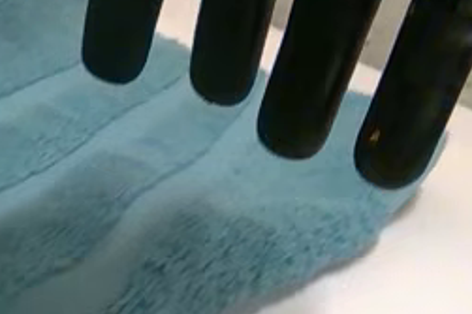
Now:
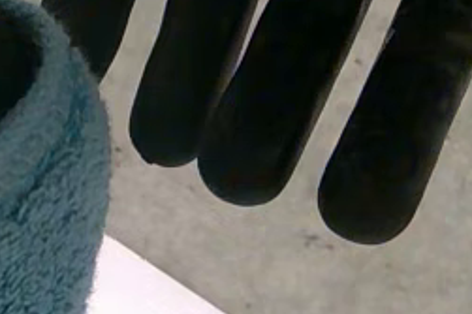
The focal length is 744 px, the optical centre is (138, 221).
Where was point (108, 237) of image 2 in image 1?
hidden
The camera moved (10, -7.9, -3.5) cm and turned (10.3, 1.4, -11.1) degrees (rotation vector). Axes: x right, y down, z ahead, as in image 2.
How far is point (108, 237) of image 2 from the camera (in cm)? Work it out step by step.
Same point in image 1: hidden, so can't triangulate
Depth ≈ 73.6 cm
